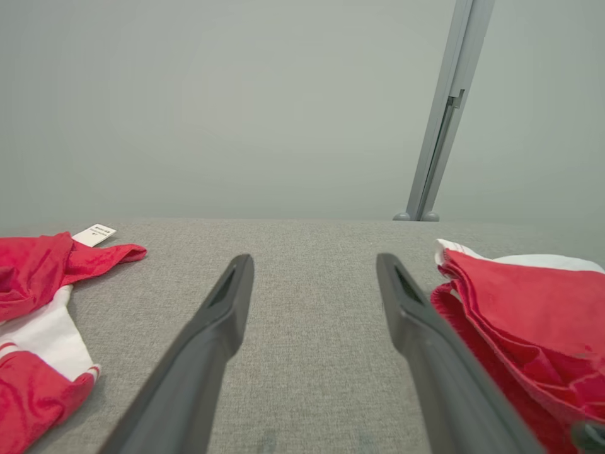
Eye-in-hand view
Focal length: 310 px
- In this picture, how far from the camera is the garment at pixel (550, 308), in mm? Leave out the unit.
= 174
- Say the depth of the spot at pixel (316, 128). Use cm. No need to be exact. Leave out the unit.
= 60
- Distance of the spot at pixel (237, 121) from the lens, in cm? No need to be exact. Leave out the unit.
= 59
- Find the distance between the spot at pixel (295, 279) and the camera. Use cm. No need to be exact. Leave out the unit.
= 27
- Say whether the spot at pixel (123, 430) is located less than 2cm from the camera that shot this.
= No.
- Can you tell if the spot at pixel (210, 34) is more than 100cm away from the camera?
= No.
